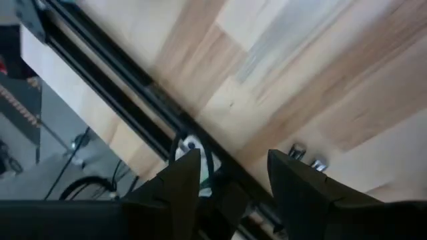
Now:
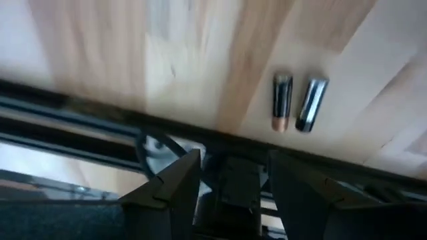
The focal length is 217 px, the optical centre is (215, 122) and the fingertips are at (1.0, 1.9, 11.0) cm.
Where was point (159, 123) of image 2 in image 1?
[199, 130]
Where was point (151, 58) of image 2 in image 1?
[222, 90]
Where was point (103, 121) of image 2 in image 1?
[165, 108]
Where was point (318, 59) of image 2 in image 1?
[327, 149]
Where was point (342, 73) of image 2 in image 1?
[339, 167]
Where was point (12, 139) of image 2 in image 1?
[93, 83]
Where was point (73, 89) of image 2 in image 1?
[159, 79]
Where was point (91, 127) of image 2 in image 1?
[154, 107]
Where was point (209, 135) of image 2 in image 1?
[227, 158]
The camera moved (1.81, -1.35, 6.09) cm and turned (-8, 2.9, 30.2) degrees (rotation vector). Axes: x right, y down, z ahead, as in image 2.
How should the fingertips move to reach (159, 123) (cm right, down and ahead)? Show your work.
Match in image 1: (199, 130)
Lens distortion: small
Corrected for the turn = (199, 130) rotated by (8, -2.9, -30.2) degrees = (187, 111)
Shift in x = 187 - 159 = 28 px
Pixels from centre = 187 - 215 = -28 px
Depth = (focal length * move right - pixels from centre * move ahead) / shift = (217 * 1.81 - (-28) * 6.09) / 28 = (392.77 - (-170.52)) / 28 = 563.29 / 28 = 20.1 cm
Right of the camera = (x - centre x) * depth / focal length = (159 - 215) * 20.1 / 217 = -5.2 cm
Down from the camera = (y - centre y) * depth / focal length = (123 - 122) * 20.1 / 217 = 0.1 cm
Offset = (right, down, depth) - fingertips = (-5.2, 0.1, 20.1) - (1.0, 1.9, 11.0) = (-6.2, -1.8, 9.1) cm
Is that point where the fingertips would close? no
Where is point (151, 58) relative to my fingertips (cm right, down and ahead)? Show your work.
Match in image 1: (222, 90)
Lens distortion: small
Corrected for the turn = (222, 90) rotated by (8, -2.9, -30.2) degrees = (186, 63)
Shift in x = 186 - 151 = 35 px
Pixels from centre = 186 - 215 = -29 px
Depth = (focal length * move right - pixels from centre * move ahead) / shift = (217 * 1.81 - (-29) * 6.09) / 35 = (392.77 - (-176.61)) / 35 = 569.38 / 35 = 16.3 cm
Right of the camera = (x - centre x) * depth / focal length = (151 - 215) * 16.3 / 217 = -4.8 cm
Down from the camera = (y - centre y) * depth / focal length = (58 - 122) * 16.3 / 217 = -4.8 cm
Offset = (right, down, depth) - fingertips = (-4.8, -4.8, 16.3) - (1.0, 1.9, 11.0) = (-5.8, -6.7, 5.3) cm
Is that point where the fingertips would close? no
